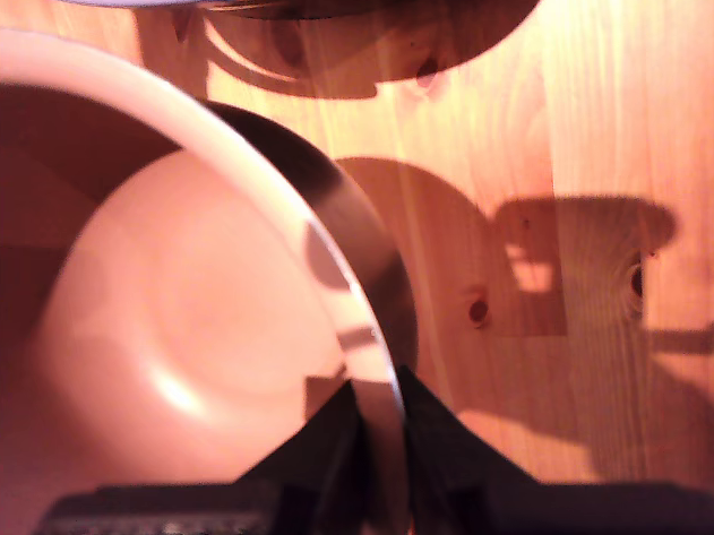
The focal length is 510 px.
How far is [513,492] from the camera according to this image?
0.056 m

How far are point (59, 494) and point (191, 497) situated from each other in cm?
14.1

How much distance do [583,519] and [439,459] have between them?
0.115 ft

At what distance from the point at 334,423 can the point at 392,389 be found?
0.013m

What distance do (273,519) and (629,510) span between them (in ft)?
0.122

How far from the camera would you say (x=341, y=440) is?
0.094 meters

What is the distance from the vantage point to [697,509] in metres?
0.053

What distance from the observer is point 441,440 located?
9.2 centimetres

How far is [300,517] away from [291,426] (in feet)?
0.368

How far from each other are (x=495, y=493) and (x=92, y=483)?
0.537 ft

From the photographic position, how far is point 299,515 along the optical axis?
0.221 feet

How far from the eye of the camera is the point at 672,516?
5.2cm

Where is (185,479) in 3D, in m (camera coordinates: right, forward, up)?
(-0.059, 0.179, -0.073)

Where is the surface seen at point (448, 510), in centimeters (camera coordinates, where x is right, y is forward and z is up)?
(1.3, 7.4, -3.5)

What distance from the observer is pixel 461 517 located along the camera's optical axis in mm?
67

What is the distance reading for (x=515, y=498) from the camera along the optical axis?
2.18 inches

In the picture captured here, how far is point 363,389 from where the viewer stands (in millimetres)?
105

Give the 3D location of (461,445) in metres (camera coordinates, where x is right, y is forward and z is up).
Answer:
(0.018, 0.090, -0.031)
